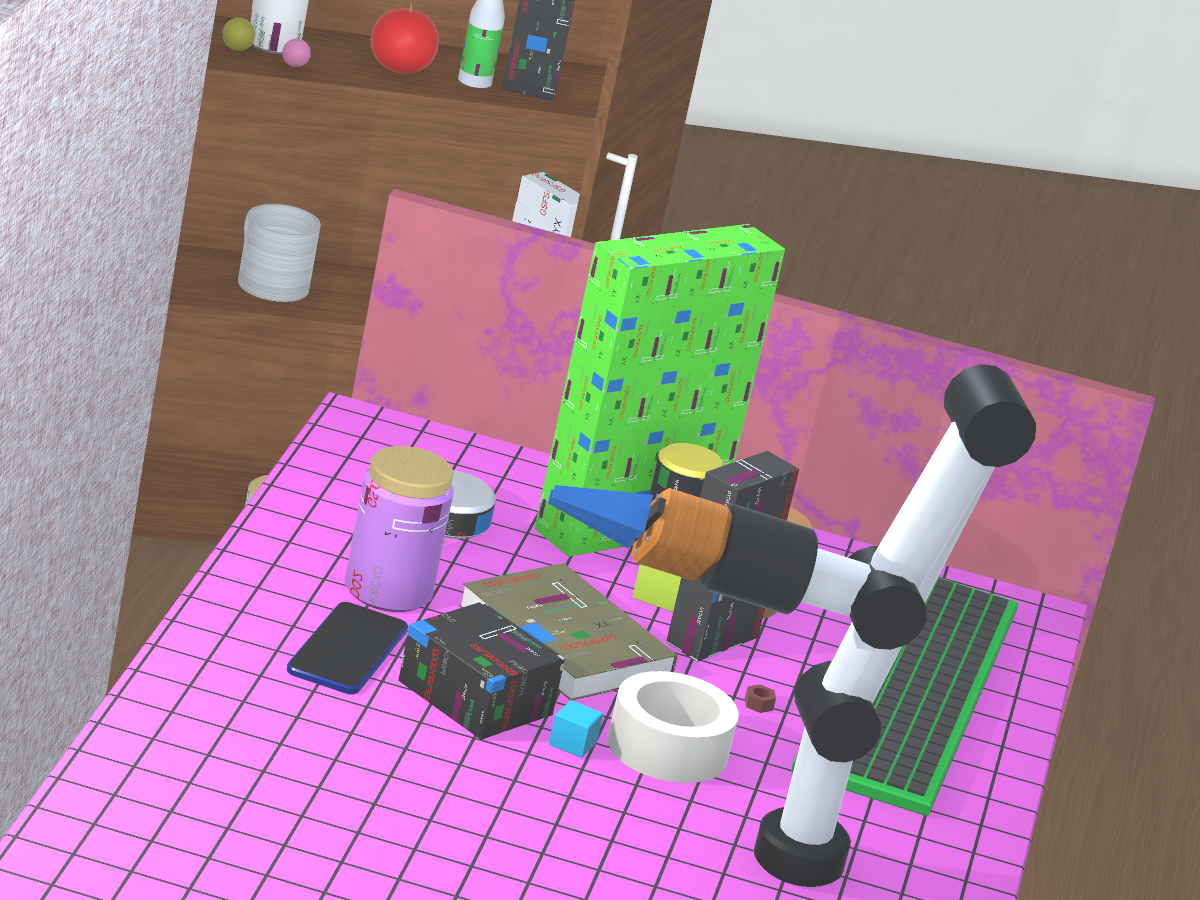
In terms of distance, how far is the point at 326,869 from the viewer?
3180 millimetres

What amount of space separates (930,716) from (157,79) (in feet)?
3.130

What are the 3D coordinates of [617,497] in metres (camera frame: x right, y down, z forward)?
(0.014, 0.038, 3.107)

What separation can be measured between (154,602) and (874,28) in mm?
2189

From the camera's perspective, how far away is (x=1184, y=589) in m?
5.298

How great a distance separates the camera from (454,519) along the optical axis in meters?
3.718

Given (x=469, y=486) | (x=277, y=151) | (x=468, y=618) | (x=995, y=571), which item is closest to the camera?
(x=468, y=618)

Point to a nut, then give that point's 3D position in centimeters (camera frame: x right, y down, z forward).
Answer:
[760, 698], at (14.8, 22.9, 354.5)

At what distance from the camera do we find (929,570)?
315.4cm

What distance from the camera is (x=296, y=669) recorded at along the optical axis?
3441 millimetres

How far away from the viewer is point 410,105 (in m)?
4.826

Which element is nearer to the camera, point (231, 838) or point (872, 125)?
point (231, 838)

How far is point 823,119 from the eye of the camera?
6.512 meters

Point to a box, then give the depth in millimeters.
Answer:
(658, 362), 3689 millimeters

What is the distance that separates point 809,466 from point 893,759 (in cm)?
63.8

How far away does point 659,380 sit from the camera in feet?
12.146

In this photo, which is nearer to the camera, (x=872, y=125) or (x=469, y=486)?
(x=469, y=486)

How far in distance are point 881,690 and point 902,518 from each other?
0.485 m

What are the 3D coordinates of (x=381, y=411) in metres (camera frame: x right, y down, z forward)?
(-0.224, -0.040, 3.946)
